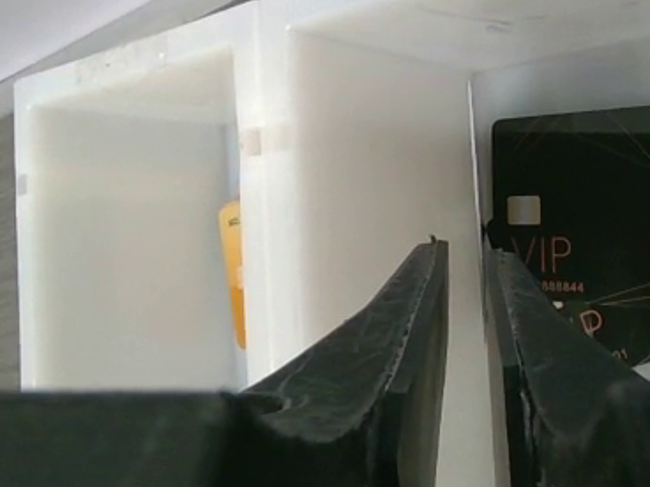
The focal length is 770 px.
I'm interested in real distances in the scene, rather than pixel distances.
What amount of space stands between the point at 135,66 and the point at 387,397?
0.166 meters

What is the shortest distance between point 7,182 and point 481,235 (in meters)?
0.303

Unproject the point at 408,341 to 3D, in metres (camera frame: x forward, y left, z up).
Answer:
(0.097, -0.011, -0.012)

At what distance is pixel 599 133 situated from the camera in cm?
19.6

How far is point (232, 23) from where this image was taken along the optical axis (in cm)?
19.0

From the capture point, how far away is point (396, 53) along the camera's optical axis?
19.8cm

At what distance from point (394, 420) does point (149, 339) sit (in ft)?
0.733

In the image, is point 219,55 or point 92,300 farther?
point 92,300

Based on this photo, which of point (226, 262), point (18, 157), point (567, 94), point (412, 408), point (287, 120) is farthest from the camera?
point (226, 262)

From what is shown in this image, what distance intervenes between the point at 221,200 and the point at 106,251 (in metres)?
0.049

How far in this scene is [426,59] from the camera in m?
0.206

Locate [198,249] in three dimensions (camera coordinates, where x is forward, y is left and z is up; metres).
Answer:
(0.302, 0.045, -0.002)

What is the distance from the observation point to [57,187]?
0.878 feet

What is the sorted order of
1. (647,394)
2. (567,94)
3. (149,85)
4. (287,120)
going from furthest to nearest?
(149,85), (567,94), (287,120), (647,394)

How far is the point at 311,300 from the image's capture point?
18.0cm

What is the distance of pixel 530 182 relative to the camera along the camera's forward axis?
210 mm

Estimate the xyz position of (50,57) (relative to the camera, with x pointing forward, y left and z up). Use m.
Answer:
(0.420, 0.139, 0.097)

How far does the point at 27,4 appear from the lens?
0.364 meters

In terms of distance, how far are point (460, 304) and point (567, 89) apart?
6.9 centimetres

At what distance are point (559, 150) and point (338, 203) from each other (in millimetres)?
66

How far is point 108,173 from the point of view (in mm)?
277

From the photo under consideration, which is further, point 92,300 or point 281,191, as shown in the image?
point 92,300

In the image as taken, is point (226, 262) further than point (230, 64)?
Yes
